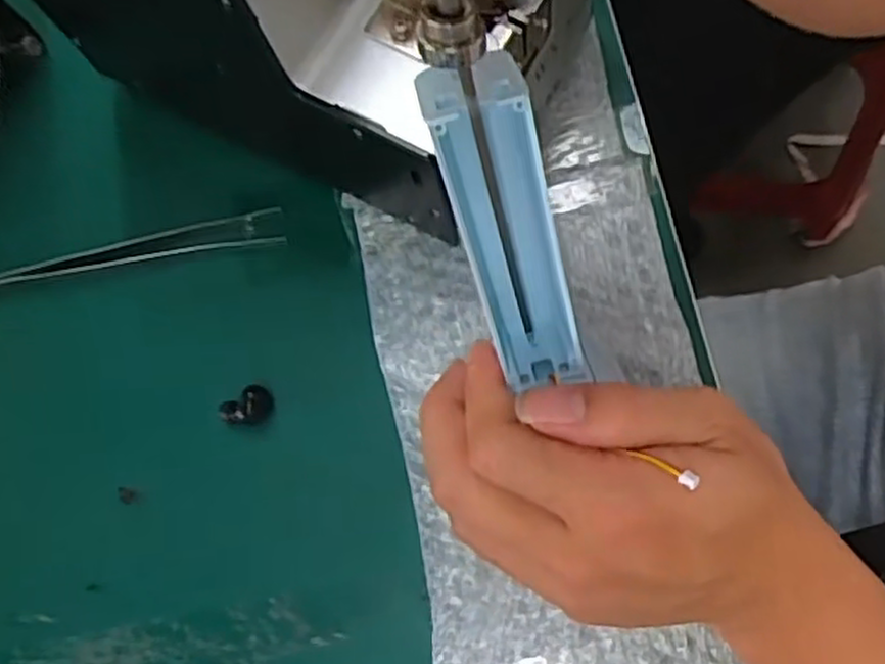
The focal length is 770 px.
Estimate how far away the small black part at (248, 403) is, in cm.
31.0
